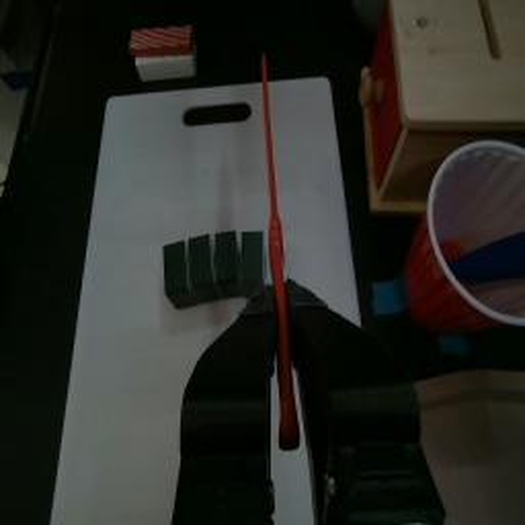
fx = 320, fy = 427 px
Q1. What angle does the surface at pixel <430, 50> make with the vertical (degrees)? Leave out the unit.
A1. 87

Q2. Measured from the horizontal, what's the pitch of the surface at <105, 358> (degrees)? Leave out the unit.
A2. 0

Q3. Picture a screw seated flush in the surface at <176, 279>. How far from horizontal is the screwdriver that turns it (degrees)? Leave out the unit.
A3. 88

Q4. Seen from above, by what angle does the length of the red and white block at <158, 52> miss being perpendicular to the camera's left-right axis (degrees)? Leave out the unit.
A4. 87

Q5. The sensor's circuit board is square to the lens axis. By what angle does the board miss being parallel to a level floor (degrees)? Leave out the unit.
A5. 24

